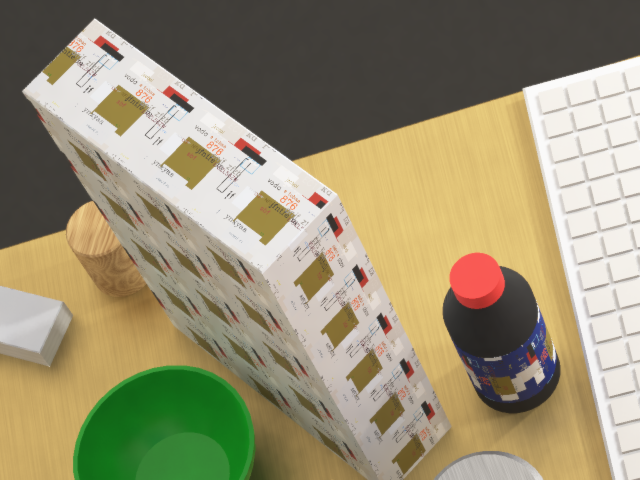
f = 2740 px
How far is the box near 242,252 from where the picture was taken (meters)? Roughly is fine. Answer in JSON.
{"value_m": 1.4}

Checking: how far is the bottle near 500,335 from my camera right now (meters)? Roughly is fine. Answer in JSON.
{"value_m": 1.6}

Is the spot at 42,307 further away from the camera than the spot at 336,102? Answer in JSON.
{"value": false}

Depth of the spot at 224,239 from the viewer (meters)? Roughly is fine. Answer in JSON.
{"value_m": 1.4}

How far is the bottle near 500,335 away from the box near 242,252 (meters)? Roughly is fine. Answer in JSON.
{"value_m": 0.2}

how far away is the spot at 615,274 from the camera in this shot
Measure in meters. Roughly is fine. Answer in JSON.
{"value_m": 1.7}

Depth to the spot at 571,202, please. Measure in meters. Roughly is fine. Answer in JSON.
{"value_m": 1.7}

